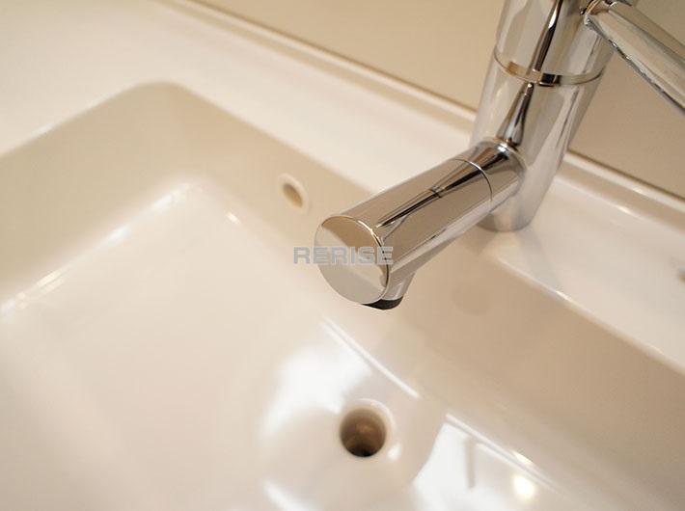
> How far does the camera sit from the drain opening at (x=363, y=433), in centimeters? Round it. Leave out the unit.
39
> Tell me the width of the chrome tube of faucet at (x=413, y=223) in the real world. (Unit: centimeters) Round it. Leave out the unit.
3
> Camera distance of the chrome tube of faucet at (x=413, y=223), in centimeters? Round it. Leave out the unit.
23
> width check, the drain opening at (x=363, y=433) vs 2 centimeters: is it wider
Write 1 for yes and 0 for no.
1
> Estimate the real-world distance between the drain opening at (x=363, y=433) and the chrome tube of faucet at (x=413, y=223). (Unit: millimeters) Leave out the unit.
215
